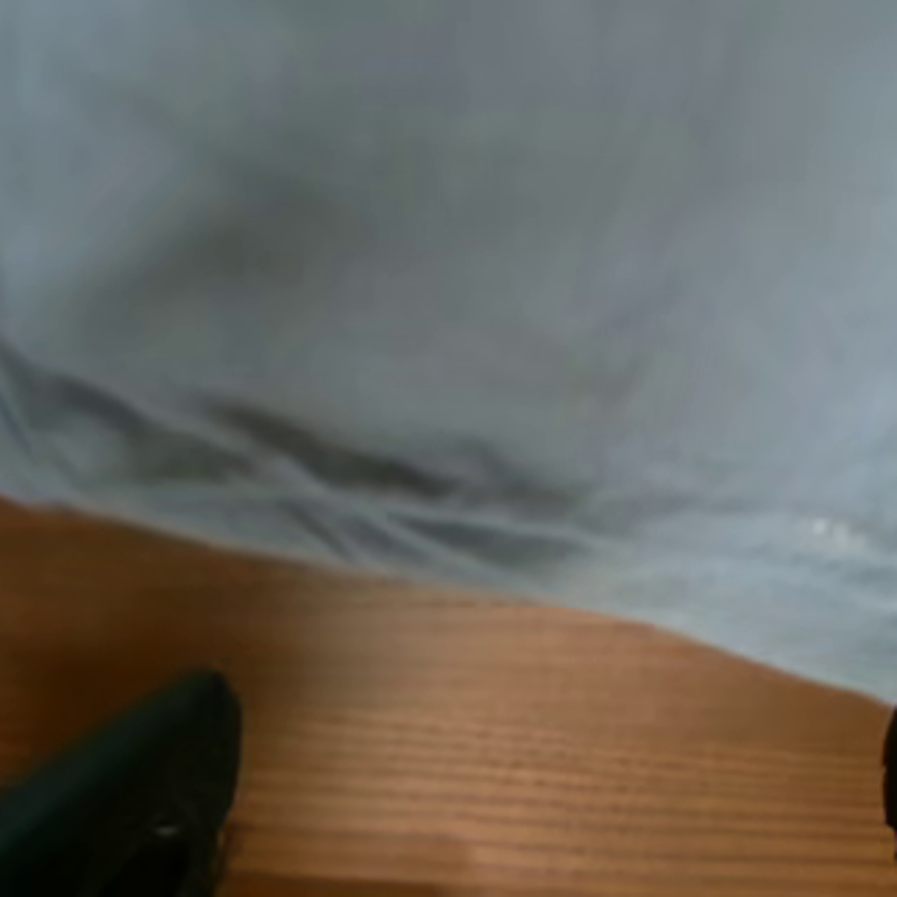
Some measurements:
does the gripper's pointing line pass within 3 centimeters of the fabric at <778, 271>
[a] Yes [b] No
[b] No
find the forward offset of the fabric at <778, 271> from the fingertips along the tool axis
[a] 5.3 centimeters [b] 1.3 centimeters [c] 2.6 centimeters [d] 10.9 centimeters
[d] 10.9 centimeters
